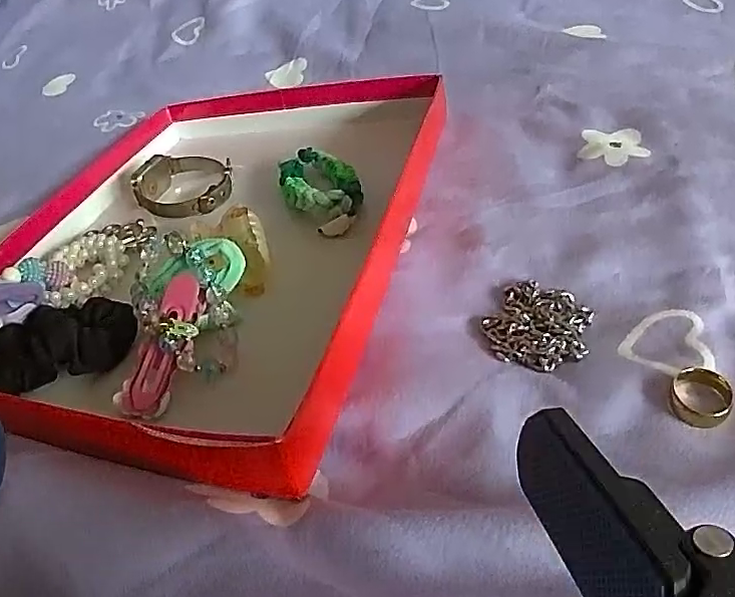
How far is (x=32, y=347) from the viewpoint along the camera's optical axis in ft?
0.74

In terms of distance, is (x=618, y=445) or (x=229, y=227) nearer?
(x=618, y=445)

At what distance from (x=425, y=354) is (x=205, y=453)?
8.7cm

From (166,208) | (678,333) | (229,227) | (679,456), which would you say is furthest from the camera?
(166,208)

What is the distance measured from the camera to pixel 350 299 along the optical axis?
0.654ft

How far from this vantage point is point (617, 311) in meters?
0.22

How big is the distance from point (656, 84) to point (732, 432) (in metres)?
0.26

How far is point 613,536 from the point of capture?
0.08m

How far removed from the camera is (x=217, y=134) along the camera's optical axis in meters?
0.41

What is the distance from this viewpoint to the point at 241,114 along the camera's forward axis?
0.41 metres

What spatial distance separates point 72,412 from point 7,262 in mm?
165

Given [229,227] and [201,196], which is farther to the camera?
[201,196]

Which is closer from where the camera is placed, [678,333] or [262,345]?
[678,333]

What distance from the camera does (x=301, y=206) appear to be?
299mm

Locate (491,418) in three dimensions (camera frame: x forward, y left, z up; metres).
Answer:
(0.188, -0.039, -0.037)

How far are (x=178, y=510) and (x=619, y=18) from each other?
0.46 metres

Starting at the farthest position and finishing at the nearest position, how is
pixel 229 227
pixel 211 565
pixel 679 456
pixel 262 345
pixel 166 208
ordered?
pixel 166 208 > pixel 229 227 > pixel 262 345 > pixel 679 456 > pixel 211 565

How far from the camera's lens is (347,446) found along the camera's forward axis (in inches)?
7.59

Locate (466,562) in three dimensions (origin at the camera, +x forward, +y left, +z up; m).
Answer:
(0.141, -0.026, -0.064)

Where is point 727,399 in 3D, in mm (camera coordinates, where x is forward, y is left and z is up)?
(174, -117, -35)

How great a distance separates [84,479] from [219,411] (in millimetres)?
54

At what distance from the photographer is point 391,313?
240 millimetres

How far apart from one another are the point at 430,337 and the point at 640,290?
86 millimetres
